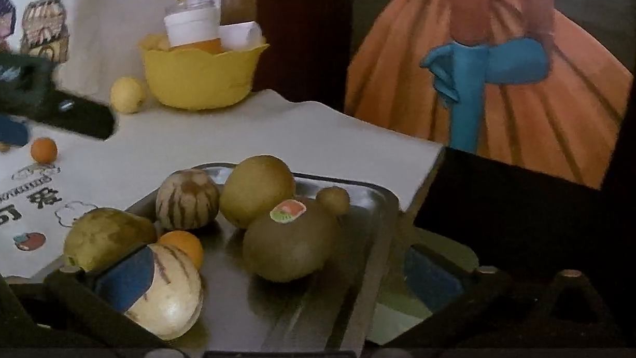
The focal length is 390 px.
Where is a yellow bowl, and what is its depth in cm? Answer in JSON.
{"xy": [183, 78], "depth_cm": 52.7}
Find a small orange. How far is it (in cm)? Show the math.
Location: (195, 244)
Opposite edges: (167, 232), (203, 257)
Apparent span = sqrt((203 - 167)^2 + (257 - 232)^2) = 44 px
Physical span ≈ 2.8 cm
Depth = focal length * physical span / apparent span = 390 * 2.8 / 44 = 24.8 cm
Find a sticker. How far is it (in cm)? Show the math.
Location: (287, 211)
Opposite edges: (274, 221), (299, 202)
Apparent span = sqrt((299 - 274)^2 + (221 - 202)^2) = 31 px
Physical span ≈ 2.0 cm
Depth = focal length * physical span / apparent span = 390 * 2.0 / 31 = 25.2 cm
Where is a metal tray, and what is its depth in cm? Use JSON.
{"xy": [327, 310], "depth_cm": 21.7}
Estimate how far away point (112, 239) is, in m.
0.209
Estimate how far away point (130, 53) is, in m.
0.606
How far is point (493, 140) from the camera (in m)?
0.687
